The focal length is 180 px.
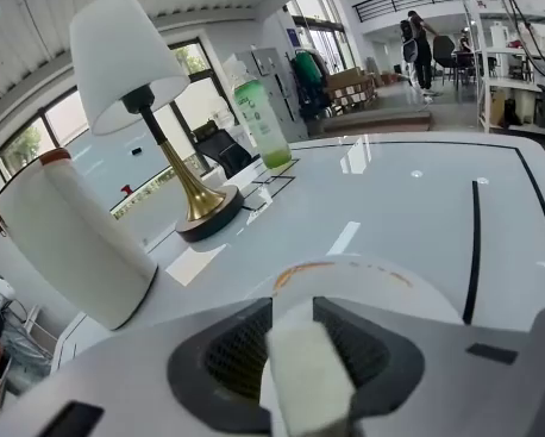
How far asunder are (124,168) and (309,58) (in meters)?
3.75

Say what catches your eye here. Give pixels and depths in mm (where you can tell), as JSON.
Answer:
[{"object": "white table", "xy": [419, 205], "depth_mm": 134}, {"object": "windows", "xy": [83, 123]}]

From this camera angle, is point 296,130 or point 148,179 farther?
point 296,130

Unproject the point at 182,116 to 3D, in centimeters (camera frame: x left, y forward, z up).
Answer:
(148.1, 252.7, 163.3)

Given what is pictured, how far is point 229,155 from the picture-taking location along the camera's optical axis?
168.0cm

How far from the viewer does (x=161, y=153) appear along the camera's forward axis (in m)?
1.96

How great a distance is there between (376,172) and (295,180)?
128mm

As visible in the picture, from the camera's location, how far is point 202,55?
2383 millimetres

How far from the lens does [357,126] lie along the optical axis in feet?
8.60

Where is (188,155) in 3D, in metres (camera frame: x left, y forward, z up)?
(1.420, 2.799, 1.044)

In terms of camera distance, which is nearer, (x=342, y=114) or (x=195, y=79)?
(x=195, y=79)

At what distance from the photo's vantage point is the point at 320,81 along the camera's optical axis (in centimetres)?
307.3

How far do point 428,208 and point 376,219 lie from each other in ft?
0.16

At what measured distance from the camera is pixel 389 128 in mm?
2113

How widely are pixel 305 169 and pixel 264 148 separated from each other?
100 mm

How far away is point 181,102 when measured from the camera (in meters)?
2.45

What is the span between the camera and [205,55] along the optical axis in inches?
94.31

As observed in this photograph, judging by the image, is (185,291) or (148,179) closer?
(185,291)
